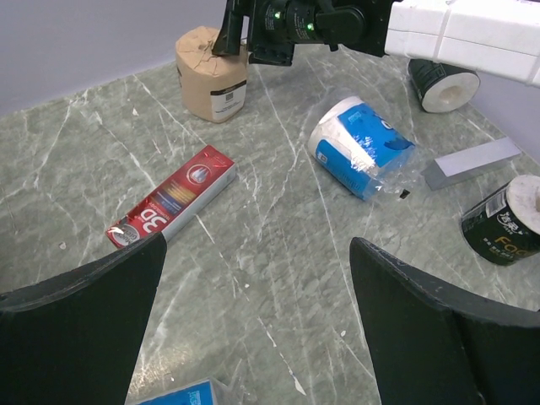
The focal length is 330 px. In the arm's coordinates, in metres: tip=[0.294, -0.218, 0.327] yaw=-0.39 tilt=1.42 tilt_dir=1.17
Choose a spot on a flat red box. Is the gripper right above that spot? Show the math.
Flat red box: at (173, 198)
Going straight down, the gripper lands at: (234, 345)
Error right in the picture ≈ -0.099 m
Error up in the picture ≈ 0.181 m
Picture right, in the arm's axes = (cos(yaw), sin(yaw)) = (cos(-0.39), sin(-0.39)) = (0.925, -0.380)
Picture up, in the arm's axes = (-sin(yaw), cos(yaw)) = (0.380, 0.925)
Move = error right × picture right + error up × picture up = -0.099 × (0.925, -0.380) + 0.181 × (0.380, 0.925) = (-0.023, 0.205) m
Target = tip + move = (0.294, -0.218) + (-0.023, 0.205) = (0.271, -0.013) m
Length of the move = √((-0.023)² + 0.205²) = 0.206 m
Lined up (within 0.02 m)? 0.206 ≥ 0.02, so no
